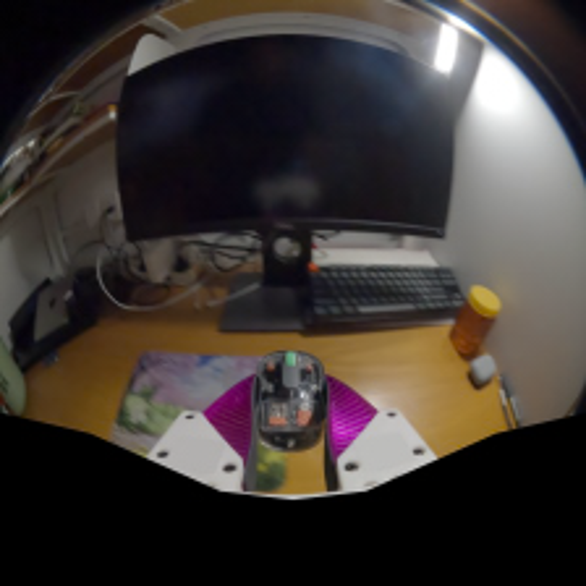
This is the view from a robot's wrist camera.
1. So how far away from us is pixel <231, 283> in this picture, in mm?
515 mm
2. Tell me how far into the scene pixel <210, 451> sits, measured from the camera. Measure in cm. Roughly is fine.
7 cm
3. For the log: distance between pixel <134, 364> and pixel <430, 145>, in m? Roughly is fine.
0.62 m
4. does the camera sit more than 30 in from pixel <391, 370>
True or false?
False
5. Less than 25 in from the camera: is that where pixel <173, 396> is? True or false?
True
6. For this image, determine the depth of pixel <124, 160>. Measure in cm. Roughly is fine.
24 cm
